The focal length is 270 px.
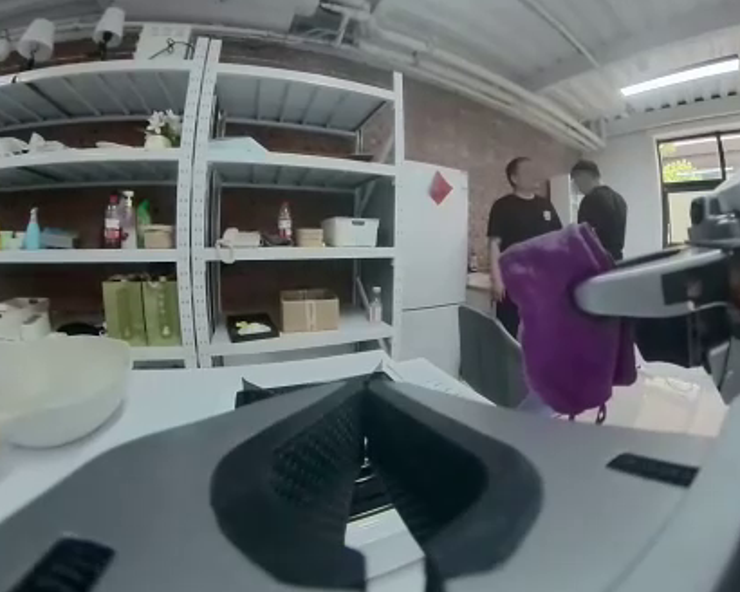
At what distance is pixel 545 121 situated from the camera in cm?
254.6

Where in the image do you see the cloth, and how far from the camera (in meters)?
[565,320], 0.174 meters

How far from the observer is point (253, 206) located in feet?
5.251

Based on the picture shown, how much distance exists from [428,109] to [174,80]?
201.9 centimetres

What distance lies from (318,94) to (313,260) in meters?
1.062

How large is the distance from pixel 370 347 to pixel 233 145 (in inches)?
55.03

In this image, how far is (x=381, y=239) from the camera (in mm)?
1532

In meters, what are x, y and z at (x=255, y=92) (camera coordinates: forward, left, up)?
(1.110, 0.601, 1.048)

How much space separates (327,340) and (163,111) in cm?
165.5

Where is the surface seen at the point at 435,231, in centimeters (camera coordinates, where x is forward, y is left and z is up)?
(154.1, -38.8, 36.8)

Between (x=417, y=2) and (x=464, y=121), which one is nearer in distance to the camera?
(x=417, y=2)

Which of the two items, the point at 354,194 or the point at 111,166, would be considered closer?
the point at 111,166

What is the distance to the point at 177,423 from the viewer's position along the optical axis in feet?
1.199

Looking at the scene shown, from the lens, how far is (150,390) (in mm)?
429

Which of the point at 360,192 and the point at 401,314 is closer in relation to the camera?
the point at 401,314

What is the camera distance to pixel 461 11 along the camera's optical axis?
1387 mm

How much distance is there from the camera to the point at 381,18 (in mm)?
1368

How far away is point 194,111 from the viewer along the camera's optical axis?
0.846 m
